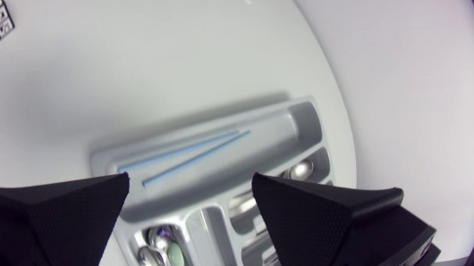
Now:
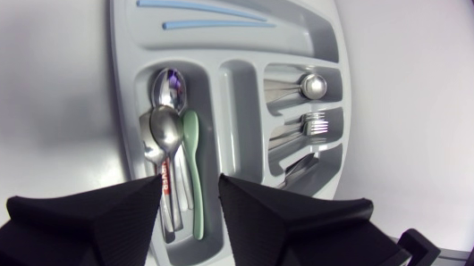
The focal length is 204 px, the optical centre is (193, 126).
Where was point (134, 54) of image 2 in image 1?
[125, 227]
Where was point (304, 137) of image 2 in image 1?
hidden
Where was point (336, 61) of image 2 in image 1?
[320, 140]
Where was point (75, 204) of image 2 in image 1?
on the gripper
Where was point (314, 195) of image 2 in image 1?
out of view
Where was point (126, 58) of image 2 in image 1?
[120, 230]
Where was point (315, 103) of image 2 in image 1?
hidden
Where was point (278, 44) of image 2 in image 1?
[256, 147]
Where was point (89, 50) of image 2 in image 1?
hidden
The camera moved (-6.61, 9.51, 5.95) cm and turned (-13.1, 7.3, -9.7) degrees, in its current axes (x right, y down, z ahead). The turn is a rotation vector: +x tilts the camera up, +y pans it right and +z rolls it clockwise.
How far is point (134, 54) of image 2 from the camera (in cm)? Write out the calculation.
Same point in image 1: (125, 227)
Lens distortion: too large to triangulate
Depth by eye ≈ 12.9 cm
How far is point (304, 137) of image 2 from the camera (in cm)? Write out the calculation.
Same point in image 1: hidden, so can't triangulate
Depth by eye ≈ 29.6 cm
